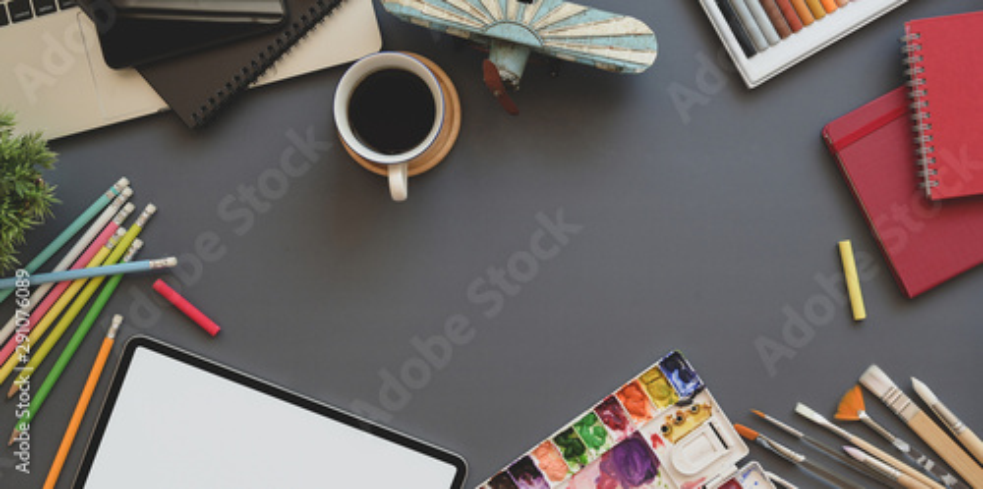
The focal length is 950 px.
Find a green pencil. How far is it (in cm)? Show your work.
Pixel: (75, 342)
Edges: (18, 429), (140, 240)
Size in pixels = √((140 − 18)² + (429 − 240)²) = 225 px
Real size ≈ 17.9 cm
Distance from the camera = focal length × real size / size in pixels = 950 × 17.9 / 225 = 75.6 cm
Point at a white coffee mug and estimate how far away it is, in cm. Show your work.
Pixel: (346, 126)
Edges: (378, 54), (400, 201)
Size in pixels = √((400 − 378)² + (201 − 54)²) = 149 px
Real size ≈ 11.2 cm
Distance from the camera = focal length × real size / size in pixels = 950 × 11.2 / 149 = 71.4 cm
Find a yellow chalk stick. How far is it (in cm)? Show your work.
Pixel: (852, 279)
Edges: (844, 240), (860, 319)
Size in pixels = √((860 − 844)² + (319 − 240)²) = 81 px
Real size ≈ 6.4 cm
Distance from the camera = focal length × real size / size in pixels = 950 × 6.4 / 81 = 75.1 cm
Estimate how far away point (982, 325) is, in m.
0.760
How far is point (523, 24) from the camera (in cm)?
71.2
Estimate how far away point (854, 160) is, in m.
0.753
